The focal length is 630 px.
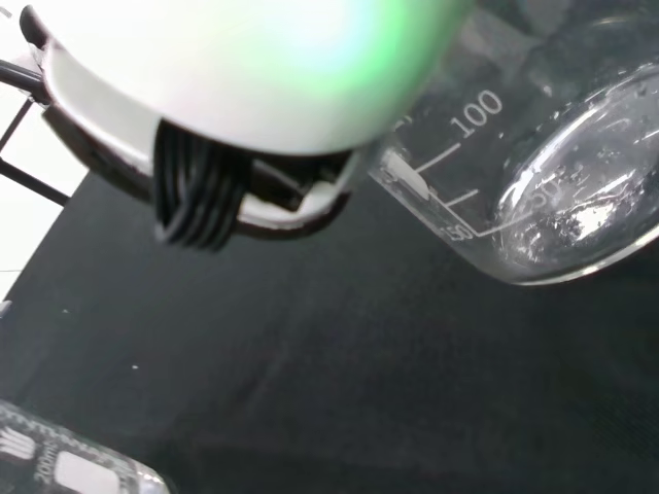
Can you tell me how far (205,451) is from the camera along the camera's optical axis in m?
0.208

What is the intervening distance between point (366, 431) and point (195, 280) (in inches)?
6.14

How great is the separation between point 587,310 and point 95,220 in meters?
0.442

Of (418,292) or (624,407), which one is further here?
(418,292)

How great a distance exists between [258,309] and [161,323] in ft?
0.256

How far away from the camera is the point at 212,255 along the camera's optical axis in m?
0.299

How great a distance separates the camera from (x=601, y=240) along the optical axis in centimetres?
13.2

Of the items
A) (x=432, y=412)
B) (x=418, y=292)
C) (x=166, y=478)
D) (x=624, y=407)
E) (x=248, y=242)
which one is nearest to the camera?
(x=624, y=407)

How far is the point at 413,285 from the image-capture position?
18.2cm

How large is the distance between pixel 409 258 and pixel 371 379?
40 mm

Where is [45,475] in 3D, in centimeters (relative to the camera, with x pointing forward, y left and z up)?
(17.1, 7.7, -6.1)

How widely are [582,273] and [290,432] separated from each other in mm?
94

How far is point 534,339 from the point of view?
0.466 ft

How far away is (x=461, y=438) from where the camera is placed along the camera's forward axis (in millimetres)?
140

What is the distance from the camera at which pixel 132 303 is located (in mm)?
337

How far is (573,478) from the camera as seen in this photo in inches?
4.65

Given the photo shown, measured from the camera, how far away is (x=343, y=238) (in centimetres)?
22.5

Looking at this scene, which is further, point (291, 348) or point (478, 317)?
point (291, 348)

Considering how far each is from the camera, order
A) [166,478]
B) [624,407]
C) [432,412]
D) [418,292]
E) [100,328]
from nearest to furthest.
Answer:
[624,407], [432,412], [418,292], [166,478], [100,328]

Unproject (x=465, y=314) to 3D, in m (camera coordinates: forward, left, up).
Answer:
(0.161, -0.034, -0.017)

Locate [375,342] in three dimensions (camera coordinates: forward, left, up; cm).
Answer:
(18.0, -1.2, -2.7)

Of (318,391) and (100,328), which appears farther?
(100,328)

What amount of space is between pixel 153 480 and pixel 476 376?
0.115m
